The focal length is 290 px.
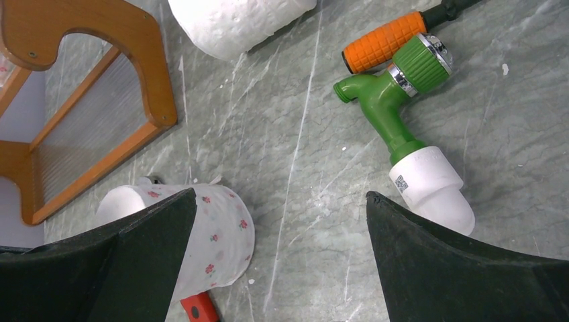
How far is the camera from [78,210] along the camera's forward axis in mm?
549

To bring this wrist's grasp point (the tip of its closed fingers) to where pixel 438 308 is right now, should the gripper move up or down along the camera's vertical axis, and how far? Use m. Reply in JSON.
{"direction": "down", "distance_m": 0.020}

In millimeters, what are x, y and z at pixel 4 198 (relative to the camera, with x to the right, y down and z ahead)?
(-606, 83, 612)

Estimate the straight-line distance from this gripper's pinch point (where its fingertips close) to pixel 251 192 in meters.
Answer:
0.173

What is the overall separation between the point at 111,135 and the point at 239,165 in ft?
0.911

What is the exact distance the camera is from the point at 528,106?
0.192 m

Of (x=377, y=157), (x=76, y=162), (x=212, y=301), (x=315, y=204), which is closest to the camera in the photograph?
(x=377, y=157)

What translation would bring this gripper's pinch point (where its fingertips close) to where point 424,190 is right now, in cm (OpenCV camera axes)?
(9.0, 0.1, 3.2)

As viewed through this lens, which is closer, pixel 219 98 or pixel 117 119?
pixel 219 98

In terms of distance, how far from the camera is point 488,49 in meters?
0.207

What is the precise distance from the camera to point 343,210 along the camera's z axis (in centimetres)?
25.9

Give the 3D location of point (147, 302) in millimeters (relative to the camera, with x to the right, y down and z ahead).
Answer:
(-50, 50, 102)

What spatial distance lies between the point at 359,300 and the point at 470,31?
0.229 m

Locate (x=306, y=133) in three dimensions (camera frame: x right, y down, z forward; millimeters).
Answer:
(17, -25, 285)

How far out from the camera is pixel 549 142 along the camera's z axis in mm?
185

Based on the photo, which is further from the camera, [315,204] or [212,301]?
[212,301]

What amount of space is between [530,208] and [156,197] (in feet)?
0.901

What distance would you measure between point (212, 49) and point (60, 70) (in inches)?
22.89

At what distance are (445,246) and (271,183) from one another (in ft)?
0.772

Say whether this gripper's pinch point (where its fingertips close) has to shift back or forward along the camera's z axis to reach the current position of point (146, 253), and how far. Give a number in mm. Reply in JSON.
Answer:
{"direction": "back", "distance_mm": 48}

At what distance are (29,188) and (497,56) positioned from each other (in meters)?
0.839

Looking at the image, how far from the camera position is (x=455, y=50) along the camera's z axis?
8.61 inches

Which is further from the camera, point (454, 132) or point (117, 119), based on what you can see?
point (117, 119)

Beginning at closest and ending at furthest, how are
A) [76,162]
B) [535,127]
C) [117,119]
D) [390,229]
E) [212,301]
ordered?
[390,229] → [535,127] → [212,301] → [117,119] → [76,162]

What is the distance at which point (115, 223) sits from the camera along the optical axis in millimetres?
99

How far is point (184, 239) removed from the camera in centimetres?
13.6

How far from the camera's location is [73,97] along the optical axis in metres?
0.540
